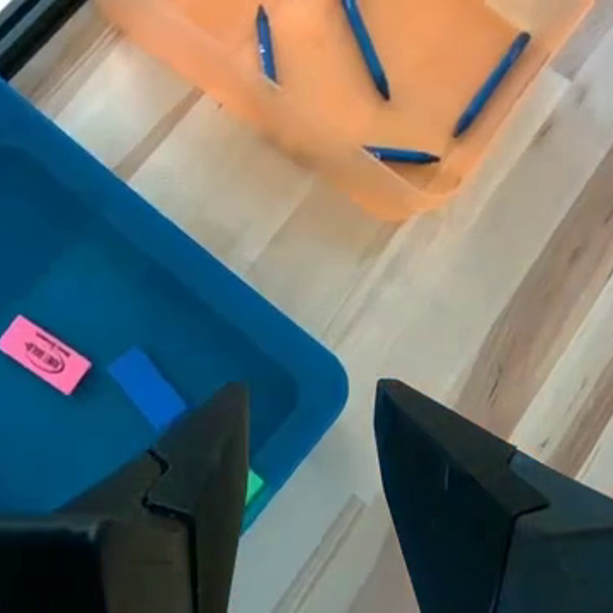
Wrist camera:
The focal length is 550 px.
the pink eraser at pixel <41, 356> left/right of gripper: left
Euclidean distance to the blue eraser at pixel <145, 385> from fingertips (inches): 8
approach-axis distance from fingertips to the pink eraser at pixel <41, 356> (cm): 17
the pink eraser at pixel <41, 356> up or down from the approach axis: down
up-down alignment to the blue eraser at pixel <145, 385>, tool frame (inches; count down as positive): 3
